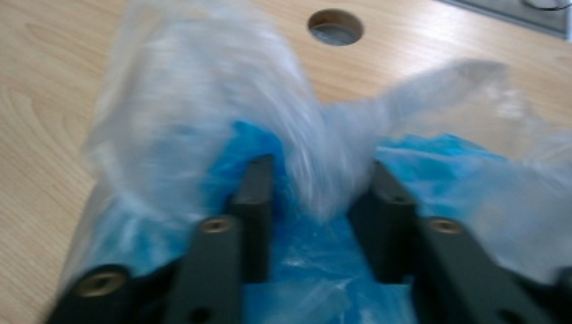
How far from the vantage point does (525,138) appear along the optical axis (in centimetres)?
20.3

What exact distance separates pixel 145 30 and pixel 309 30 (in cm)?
13.6

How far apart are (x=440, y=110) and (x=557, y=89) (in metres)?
0.103

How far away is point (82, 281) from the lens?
0.185ft

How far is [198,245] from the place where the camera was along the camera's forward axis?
0.064 m

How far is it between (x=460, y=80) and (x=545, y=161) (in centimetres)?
8.1

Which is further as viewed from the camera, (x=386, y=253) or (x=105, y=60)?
(x=105, y=60)

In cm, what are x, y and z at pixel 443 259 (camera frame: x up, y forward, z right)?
(-2.0, 5.9, 3.2)

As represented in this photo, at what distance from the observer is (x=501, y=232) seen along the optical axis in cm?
16.5

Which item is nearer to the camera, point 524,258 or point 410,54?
point 524,258

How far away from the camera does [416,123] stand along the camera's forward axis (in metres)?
0.204

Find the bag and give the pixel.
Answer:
(203, 115)

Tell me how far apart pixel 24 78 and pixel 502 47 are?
38.3 centimetres

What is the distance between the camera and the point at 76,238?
16.1 cm

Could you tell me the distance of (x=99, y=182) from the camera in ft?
0.571

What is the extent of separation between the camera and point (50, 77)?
21.6 centimetres

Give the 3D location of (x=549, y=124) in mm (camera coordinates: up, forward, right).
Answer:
(28, 211, 193)

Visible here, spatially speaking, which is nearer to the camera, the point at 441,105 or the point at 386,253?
the point at 386,253
